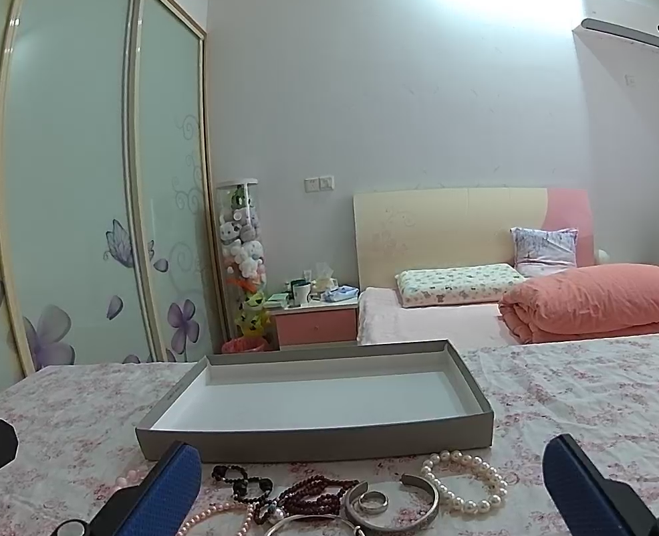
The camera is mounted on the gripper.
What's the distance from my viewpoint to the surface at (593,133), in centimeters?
220.3 cm

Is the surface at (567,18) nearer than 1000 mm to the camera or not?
No

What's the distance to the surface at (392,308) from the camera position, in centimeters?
193.7 cm

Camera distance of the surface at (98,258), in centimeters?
139.7 cm

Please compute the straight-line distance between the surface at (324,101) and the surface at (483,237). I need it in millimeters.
1246 mm

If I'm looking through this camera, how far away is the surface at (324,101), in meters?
2.367 m

